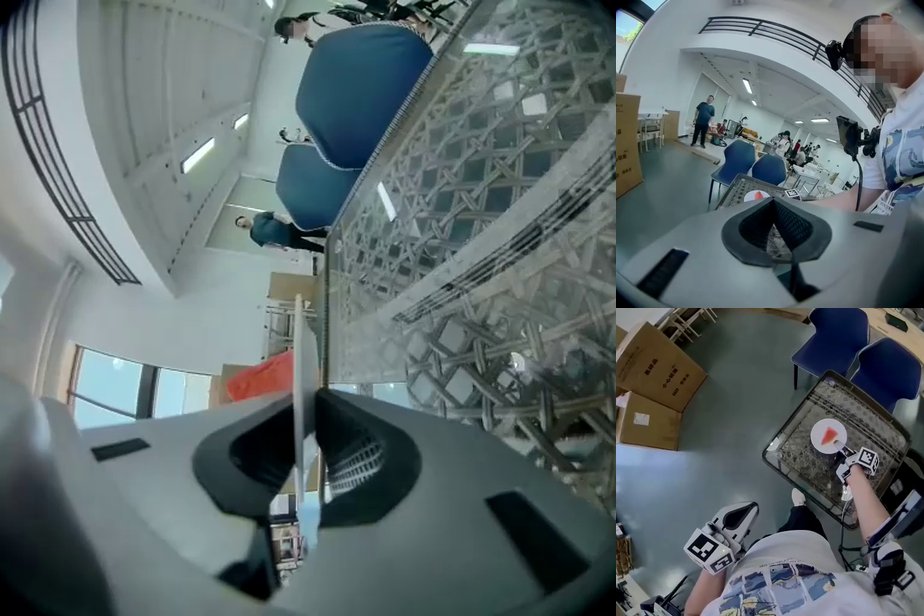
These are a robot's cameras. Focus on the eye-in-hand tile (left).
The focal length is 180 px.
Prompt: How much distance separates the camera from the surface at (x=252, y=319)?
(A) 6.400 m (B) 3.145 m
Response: (B) 3.145 m

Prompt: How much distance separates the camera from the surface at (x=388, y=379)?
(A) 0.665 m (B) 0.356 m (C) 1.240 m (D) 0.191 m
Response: (D) 0.191 m

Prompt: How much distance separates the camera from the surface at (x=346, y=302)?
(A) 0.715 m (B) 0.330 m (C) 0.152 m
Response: (B) 0.330 m

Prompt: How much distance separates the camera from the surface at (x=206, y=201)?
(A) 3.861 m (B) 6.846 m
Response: (A) 3.861 m

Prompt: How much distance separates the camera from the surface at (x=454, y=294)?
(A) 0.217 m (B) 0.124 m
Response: (B) 0.124 m

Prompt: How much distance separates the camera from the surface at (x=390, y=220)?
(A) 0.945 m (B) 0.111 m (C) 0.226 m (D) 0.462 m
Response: (C) 0.226 m

